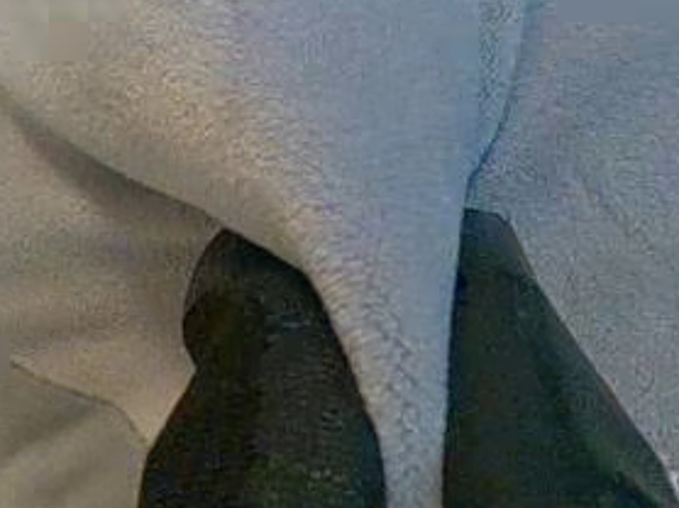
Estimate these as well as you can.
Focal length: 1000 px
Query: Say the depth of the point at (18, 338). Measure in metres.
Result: It's 0.130 m away.
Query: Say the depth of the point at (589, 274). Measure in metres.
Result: It's 0.106 m away.
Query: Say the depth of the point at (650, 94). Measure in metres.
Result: It's 0.116 m away.
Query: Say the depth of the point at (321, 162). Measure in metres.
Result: It's 0.073 m away.
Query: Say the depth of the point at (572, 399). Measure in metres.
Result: It's 0.067 m away.
